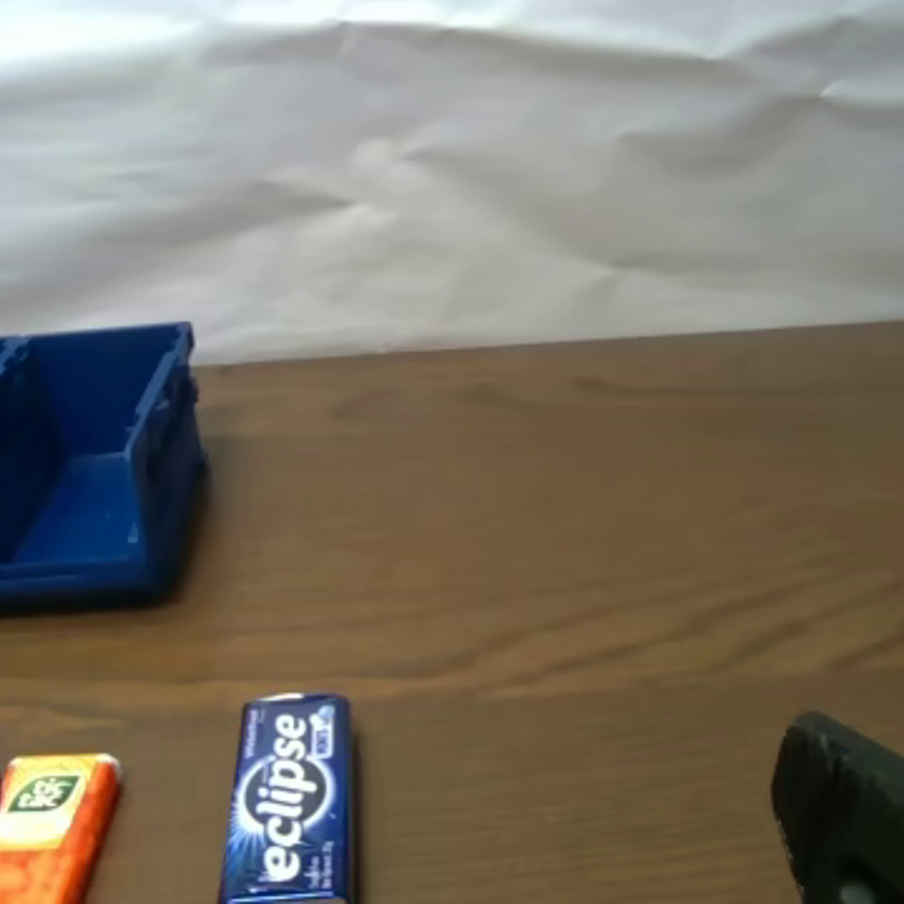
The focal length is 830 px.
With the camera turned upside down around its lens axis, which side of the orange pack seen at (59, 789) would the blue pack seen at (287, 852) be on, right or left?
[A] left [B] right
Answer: A
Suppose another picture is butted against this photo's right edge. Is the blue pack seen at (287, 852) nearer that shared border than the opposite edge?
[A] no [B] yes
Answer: A
